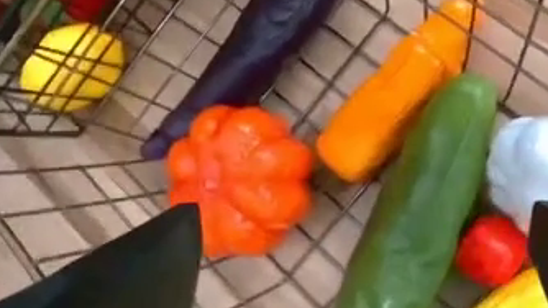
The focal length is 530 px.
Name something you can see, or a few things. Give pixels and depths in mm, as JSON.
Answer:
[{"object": "green cucumber", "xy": [414, 231], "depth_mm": 250}, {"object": "orange carrot", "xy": [406, 84], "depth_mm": 268}, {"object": "orange pepper", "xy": [237, 179], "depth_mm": 267}, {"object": "purple eggplant", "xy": [266, 33], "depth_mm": 299}]

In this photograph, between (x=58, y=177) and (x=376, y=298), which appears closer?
(x=376, y=298)

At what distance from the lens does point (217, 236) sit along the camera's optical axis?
27.2cm

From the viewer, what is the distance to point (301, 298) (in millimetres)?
312

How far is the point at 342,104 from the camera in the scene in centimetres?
28.7

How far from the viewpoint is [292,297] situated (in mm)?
314

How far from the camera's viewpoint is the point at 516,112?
0.275 m

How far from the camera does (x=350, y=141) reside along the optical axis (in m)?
0.274

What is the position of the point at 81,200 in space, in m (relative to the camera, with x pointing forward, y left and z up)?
(0.388, 0.134, -0.032)

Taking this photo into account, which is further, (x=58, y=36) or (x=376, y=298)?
(x=58, y=36)

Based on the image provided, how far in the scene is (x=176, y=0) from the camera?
1.231ft

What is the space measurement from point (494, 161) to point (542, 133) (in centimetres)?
2.5

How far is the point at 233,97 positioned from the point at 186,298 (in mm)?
224

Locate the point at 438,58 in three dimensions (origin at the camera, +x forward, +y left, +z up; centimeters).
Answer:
(26.8, -8.5, 5.0)

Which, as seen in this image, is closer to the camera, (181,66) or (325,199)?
(325,199)

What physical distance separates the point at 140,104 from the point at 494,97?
23.5cm

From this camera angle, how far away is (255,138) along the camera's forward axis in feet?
0.896

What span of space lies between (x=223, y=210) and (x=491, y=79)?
0.160m
